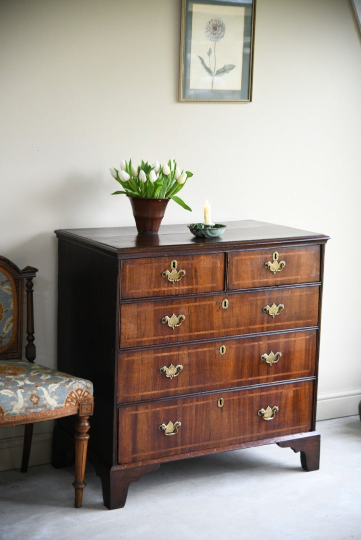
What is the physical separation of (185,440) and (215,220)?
3.43ft

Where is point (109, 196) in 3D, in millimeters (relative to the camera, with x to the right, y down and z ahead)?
(-303, -312, 3084)

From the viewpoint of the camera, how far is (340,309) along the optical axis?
373 cm

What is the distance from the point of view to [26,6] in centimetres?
281

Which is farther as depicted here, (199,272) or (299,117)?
(299,117)

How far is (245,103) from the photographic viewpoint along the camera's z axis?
3.32 m

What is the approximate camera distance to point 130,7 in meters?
2.99

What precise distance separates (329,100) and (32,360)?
1.87 metres

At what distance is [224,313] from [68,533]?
97 cm

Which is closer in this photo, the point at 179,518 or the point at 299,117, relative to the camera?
the point at 179,518

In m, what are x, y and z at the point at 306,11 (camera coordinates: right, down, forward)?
(0.58, -1.20, 3.37)

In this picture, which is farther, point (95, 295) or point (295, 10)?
point (295, 10)

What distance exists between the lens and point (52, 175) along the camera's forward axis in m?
2.97

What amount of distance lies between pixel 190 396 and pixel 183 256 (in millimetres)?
549

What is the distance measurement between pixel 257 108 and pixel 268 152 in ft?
0.70

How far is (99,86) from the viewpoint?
9.80 feet

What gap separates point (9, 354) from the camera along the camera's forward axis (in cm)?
287

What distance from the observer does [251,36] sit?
3238mm

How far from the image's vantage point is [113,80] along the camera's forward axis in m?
3.01

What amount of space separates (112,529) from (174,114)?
172cm

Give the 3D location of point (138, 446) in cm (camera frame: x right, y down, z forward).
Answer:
(-16, 66, 271)
